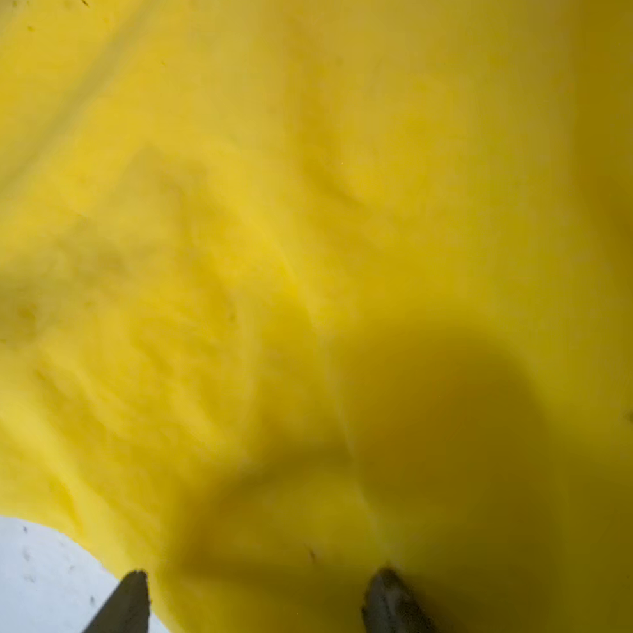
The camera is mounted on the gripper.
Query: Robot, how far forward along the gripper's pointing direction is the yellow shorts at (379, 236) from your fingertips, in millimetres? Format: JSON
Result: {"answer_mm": 27}
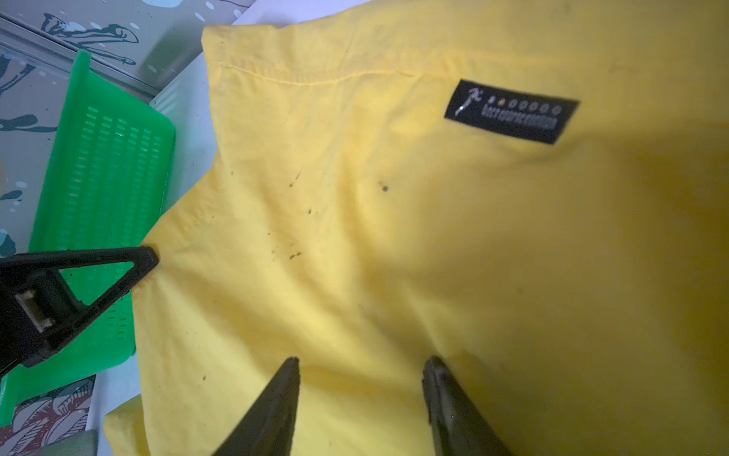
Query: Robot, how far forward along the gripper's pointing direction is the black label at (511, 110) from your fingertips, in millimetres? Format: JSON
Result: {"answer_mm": 37}
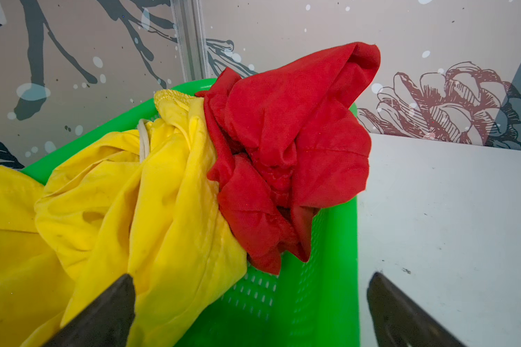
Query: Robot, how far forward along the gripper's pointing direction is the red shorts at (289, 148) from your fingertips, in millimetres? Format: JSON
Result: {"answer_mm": 90}
